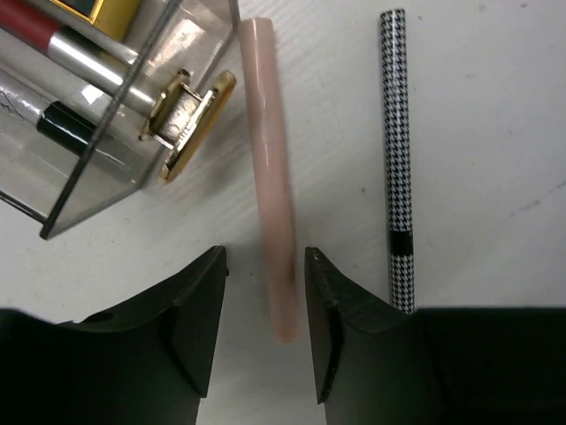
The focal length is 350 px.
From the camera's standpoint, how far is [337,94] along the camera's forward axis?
0.450ft

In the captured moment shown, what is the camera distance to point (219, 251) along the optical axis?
138 millimetres

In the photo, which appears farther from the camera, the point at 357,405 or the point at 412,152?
the point at 412,152

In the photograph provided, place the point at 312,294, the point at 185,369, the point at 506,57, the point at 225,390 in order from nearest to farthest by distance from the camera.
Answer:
the point at 185,369 < the point at 312,294 < the point at 506,57 < the point at 225,390

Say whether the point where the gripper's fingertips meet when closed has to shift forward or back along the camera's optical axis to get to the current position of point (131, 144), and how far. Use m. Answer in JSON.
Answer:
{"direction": "back", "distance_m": 0.045}

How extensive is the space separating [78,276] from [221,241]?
6.6 centimetres

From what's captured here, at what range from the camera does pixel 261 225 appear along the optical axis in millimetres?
148

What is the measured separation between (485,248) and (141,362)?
0.487ft

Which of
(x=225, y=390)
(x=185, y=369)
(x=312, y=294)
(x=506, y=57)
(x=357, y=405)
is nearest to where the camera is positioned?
(x=357, y=405)

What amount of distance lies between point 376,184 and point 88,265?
129 millimetres

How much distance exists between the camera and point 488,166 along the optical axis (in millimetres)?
144

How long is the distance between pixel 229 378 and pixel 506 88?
175 millimetres

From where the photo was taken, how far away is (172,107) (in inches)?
4.02

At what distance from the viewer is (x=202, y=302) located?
4.17 inches

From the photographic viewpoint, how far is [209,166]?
0.14m

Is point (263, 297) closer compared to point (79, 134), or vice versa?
point (79, 134)

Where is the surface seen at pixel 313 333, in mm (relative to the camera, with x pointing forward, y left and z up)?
(113, -12, -38)

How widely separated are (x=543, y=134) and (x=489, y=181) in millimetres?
28

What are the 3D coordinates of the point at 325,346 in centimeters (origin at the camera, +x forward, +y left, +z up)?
(8.4, -1.2, -3.2)

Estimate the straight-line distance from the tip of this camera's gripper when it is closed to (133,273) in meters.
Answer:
0.06

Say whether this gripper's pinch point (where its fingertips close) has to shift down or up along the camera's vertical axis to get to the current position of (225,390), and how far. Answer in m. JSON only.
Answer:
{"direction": "down", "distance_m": 0.067}

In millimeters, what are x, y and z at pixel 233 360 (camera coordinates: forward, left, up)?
(163, 20, -68)

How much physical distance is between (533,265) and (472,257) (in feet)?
0.09

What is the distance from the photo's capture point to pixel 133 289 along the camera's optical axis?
155 millimetres

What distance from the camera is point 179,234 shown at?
0.15 m

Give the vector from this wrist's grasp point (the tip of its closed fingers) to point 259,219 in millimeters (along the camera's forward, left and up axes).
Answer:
(-2, 2, 15)

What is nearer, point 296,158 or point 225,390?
point 296,158
